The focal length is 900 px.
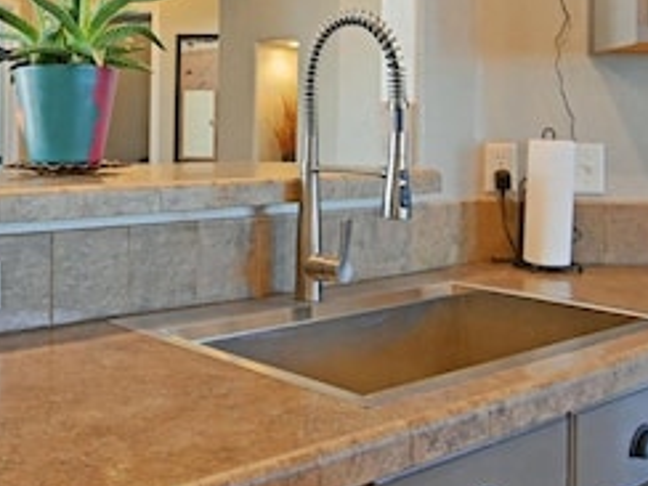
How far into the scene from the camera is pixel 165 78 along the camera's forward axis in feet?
21.9

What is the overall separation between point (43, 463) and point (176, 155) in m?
6.06

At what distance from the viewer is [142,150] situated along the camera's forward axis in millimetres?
6960

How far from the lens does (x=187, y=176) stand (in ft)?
5.38

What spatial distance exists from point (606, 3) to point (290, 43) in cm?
273

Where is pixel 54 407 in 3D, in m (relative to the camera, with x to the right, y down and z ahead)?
(-0.30, 0.18, 0.99)

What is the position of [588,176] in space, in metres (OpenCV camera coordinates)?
(0.61, -0.17, 2.27)

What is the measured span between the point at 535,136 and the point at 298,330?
993 millimetres

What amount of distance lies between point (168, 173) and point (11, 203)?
0.47 metres

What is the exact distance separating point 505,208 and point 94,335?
121 centimetres

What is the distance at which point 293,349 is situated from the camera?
1.54 m

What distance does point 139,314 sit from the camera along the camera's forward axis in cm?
145

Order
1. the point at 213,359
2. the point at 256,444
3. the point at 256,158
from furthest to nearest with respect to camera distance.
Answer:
the point at 256,158 → the point at 213,359 → the point at 256,444

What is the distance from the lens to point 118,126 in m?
7.05

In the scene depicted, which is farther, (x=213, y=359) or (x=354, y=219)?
(x=354, y=219)

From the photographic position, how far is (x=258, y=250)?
5.42 ft

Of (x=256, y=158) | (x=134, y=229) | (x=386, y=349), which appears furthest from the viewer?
(x=256, y=158)

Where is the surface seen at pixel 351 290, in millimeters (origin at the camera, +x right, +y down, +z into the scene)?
(46, 89, 1798)

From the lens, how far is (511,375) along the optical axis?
1.22m

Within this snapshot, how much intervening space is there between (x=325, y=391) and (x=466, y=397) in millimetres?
162

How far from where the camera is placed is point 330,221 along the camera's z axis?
179cm

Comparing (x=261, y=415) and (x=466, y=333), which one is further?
(x=466, y=333)
